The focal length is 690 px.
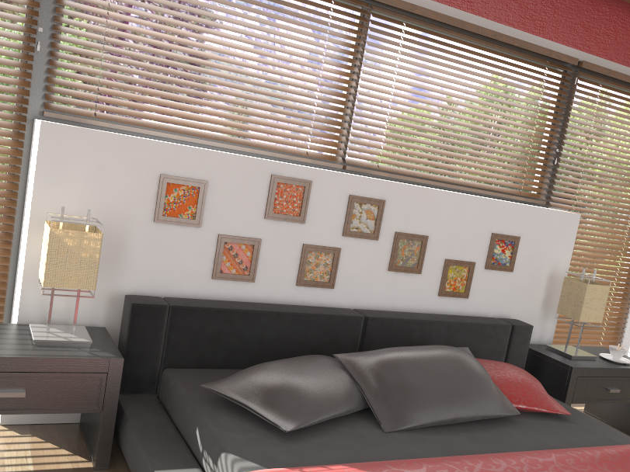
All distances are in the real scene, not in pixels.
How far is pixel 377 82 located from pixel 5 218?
6.12 ft

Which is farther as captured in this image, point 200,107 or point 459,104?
point 459,104

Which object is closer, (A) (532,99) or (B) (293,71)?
(B) (293,71)

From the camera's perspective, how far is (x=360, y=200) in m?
3.28

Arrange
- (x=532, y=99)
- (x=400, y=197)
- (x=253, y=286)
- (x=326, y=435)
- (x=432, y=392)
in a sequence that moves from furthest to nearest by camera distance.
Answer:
(x=532, y=99) > (x=400, y=197) > (x=253, y=286) > (x=432, y=392) > (x=326, y=435)

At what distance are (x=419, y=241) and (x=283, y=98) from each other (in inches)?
38.3

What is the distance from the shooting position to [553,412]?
9.69ft

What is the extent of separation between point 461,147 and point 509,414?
1662 mm

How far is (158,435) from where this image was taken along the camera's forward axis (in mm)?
2440

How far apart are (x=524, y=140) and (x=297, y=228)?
5.38 ft

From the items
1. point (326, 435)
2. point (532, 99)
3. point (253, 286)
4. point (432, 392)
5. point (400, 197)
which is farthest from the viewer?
point (532, 99)

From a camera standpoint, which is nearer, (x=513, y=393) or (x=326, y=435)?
(x=326, y=435)

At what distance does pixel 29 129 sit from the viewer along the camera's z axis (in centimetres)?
291

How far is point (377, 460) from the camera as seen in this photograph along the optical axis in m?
2.23

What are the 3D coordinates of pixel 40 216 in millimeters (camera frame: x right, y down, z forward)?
(-1055, -75, 2693)

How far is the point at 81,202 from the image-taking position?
275 cm

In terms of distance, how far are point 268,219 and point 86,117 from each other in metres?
0.88

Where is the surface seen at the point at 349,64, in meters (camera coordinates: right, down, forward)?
(0.18, -0.87, 3.52)

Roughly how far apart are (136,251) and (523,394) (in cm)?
177

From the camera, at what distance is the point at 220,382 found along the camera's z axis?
2519 mm

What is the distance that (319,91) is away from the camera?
3.40 meters

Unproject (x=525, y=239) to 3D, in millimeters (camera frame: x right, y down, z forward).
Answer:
(1172, 19, 3794)

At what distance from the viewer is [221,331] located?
2.89 metres
